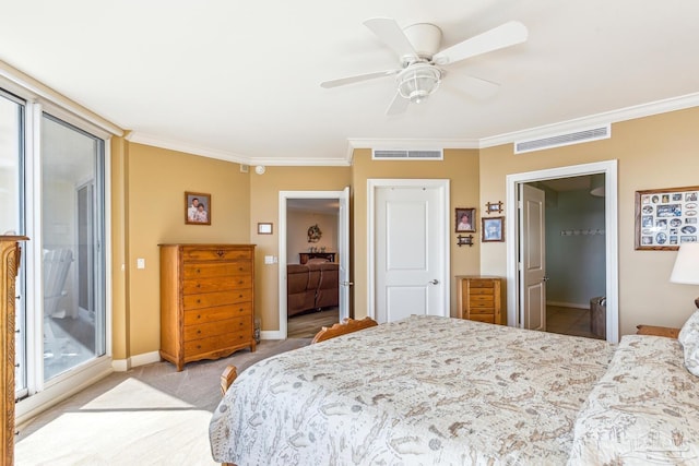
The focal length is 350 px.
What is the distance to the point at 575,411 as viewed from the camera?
1.20m

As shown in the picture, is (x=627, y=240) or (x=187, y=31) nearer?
(x=187, y=31)

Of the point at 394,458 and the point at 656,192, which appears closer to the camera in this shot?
the point at 394,458

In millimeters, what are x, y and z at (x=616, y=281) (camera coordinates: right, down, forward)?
(2391, 430, 3129)

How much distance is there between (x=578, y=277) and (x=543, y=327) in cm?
340

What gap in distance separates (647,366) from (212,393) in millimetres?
3021

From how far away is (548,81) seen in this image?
252cm

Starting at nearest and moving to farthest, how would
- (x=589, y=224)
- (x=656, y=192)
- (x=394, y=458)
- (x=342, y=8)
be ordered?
(x=394, y=458), (x=342, y=8), (x=656, y=192), (x=589, y=224)

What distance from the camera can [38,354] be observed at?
106 inches

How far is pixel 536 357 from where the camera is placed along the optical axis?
178 cm

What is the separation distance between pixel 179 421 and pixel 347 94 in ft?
9.00

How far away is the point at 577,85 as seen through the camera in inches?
102

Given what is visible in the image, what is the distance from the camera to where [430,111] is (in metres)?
3.08

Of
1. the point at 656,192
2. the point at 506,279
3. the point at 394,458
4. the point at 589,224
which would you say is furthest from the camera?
the point at 589,224

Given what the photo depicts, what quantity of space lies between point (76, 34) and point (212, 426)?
2194 mm

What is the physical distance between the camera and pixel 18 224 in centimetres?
263

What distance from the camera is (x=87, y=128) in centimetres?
323

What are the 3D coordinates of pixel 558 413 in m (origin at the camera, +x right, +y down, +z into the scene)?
(0.71, 0.62, 1.19)

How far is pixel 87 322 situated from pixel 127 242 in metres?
0.84

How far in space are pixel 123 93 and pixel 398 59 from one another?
2.12m

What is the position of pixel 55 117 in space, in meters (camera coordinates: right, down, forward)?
(-2.46, -0.97, 2.92)

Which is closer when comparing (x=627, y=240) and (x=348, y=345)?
(x=348, y=345)

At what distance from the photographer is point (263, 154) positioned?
457cm
